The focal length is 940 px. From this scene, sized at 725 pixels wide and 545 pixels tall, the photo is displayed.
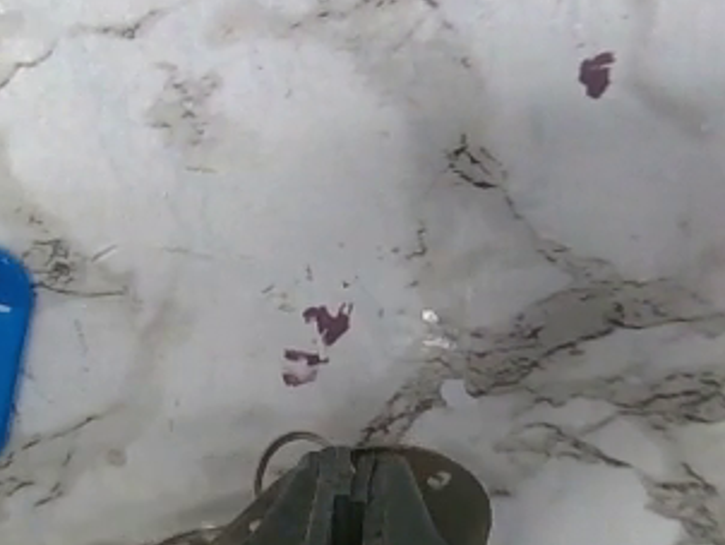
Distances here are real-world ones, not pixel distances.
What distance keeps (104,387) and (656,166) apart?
13.0cm

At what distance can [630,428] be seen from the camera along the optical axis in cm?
22.2

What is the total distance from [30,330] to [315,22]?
3.37 inches

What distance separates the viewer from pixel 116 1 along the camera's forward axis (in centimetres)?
18.9

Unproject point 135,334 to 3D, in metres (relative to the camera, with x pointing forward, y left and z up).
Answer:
(0.199, 0.048, -0.013)

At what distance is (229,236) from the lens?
0.199 m

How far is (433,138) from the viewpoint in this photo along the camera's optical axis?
0.203m

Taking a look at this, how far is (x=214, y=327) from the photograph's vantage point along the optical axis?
20.2cm

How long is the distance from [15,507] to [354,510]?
0.118 m

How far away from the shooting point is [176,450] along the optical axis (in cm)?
20.5

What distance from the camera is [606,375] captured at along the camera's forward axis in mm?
218

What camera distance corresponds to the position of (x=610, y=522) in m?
0.225

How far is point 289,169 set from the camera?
0.199 meters

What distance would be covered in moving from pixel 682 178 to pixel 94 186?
0.128 meters

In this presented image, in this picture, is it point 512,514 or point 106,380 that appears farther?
point 512,514

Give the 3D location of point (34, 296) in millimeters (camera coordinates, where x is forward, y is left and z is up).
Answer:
(195, 67, -5)

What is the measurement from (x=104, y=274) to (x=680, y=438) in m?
0.139

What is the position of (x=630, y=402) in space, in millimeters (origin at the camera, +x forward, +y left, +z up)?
(220, -64, -31)

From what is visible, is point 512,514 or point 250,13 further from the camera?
point 512,514

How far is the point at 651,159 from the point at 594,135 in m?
0.015

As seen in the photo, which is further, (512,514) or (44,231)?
(512,514)
